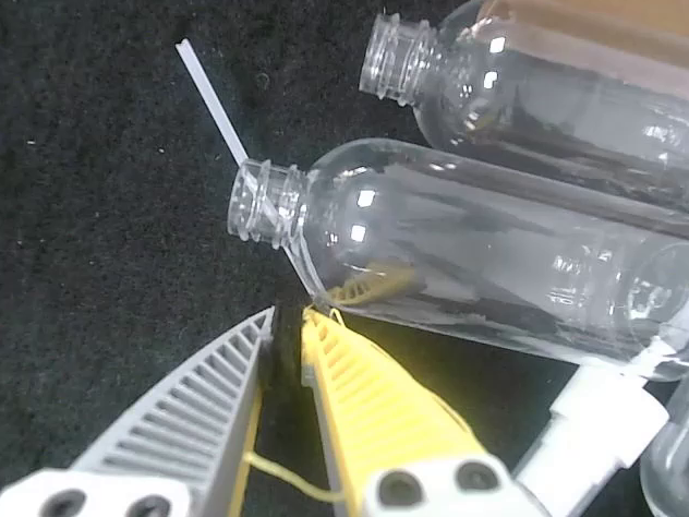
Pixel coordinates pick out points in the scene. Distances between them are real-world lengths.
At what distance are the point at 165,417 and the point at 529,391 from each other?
3.95 inches

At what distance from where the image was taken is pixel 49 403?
0.132 meters

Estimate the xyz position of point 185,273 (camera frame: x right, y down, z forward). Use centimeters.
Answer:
(-4.4, 0.4, 13.8)

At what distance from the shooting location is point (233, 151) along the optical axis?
0.465 ft

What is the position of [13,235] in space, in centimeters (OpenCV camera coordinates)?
(-9.1, -0.6, 13.5)

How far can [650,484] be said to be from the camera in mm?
138

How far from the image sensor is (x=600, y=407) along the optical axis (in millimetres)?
125

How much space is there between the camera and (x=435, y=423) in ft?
0.297

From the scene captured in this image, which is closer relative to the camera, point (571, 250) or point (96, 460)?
point (96, 460)

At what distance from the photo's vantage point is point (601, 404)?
12.6 cm

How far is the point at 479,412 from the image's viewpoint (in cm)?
14.2

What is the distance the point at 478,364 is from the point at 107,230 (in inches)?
4.37

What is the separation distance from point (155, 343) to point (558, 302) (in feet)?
0.343

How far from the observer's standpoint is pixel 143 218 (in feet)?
0.453

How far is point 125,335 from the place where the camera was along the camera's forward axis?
5.32 inches

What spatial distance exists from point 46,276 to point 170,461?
0.264ft

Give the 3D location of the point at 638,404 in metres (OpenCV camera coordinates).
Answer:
(0.072, 0.035, 0.123)

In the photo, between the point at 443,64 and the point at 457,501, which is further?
the point at 443,64

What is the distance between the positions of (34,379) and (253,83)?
4.01 inches

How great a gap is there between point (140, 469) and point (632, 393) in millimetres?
113

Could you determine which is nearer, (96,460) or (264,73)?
(96,460)
